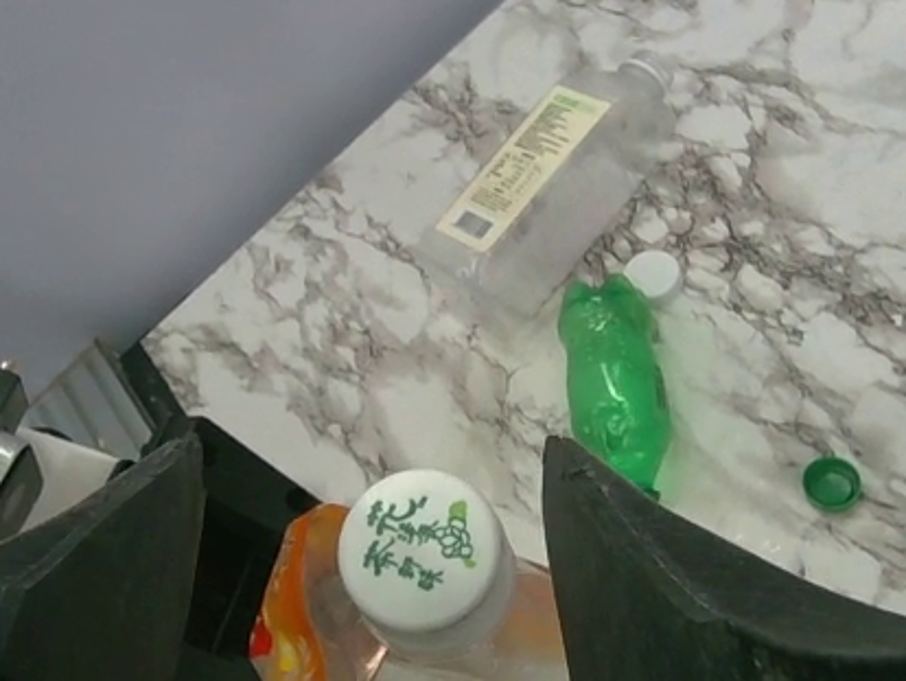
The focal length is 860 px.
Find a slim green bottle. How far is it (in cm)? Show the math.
Pixel: (618, 395)
Opposite edges: (567, 393), (662, 380)
Apparent size = √((662 - 567)² + (393 - 380)²) = 96 px
True size ≈ 5.8 cm
Depth = focal length × true size / apparent size = 860 × 5.8 / 96 = 52.0 cm
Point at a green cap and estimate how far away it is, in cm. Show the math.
Pixel: (830, 480)
Opposite edges: (812, 502), (850, 465)
Apparent size = √((850 - 812)² + (502 - 465)²) = 53 px
True size ≈ 3.0 cm
Depth = focal length × true size / apparent size = 860 × 3.0 / 53 = 48.7 cm
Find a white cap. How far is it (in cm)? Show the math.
Pixel: (427, 568)
Opposite edges: (392, 475), (457, 649)
Apparent size = √((457 - 392)² + (649 - 475)²) = 186 px
True size ≈ 3.3 cm
Depth = focal length × true size / apparent size = 860 × 3.3 / 186 = 15.3 cm
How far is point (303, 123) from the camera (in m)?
0.803
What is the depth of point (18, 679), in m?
0.075
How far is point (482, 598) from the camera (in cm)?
14.8
